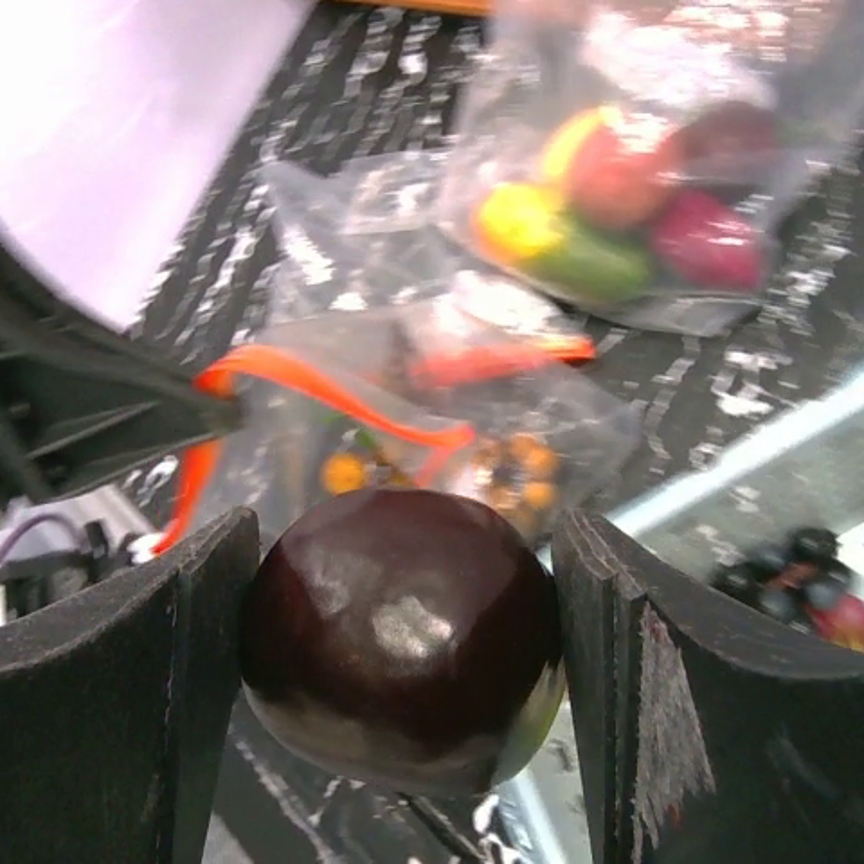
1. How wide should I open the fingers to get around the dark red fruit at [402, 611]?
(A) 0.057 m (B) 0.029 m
A
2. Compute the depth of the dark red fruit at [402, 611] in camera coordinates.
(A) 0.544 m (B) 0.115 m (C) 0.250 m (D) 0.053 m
B
